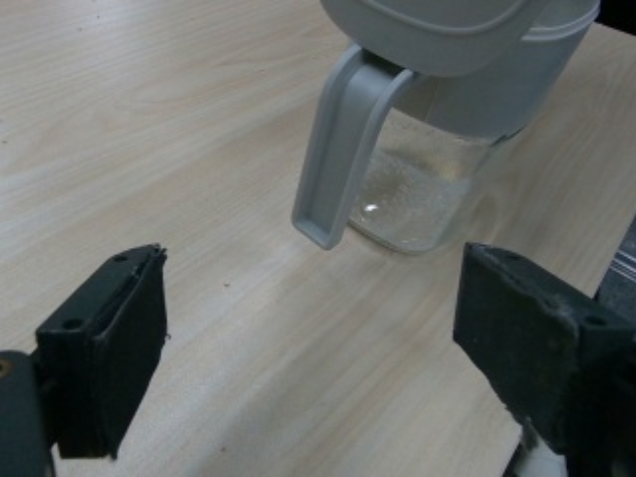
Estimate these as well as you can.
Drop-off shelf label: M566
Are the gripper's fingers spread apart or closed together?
The gripper's fingers are spread apart.
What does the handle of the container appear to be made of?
The handle appears to be made of grey plastic.
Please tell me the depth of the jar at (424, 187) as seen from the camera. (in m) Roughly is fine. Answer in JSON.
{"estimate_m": 0.18}
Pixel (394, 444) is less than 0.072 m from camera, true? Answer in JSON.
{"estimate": false}
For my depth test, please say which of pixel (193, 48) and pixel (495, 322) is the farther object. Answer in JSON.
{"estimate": "pixel (193, 48)"}
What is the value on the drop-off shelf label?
The drop-off shelf label is M566.
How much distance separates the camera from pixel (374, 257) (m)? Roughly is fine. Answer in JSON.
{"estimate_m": 0.20}
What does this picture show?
A container with a grey handle and a clear lower part sits on a light wood-grain surface, with two black gripper fingers in front of it.
